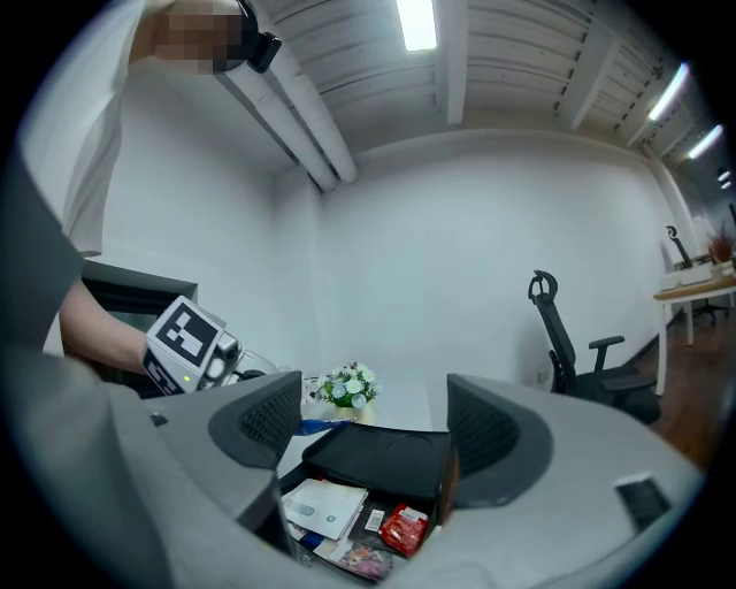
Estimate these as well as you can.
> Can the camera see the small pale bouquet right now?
yes
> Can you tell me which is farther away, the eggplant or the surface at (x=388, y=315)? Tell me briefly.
I can't tell, because I don't see any eggplant.
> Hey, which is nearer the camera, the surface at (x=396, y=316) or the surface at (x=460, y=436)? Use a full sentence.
From the camera's viewpoint, the closer of the surface at (x=396, y=316) and the surface at (x=460, y=436) is the surface at (x=460, y=436).
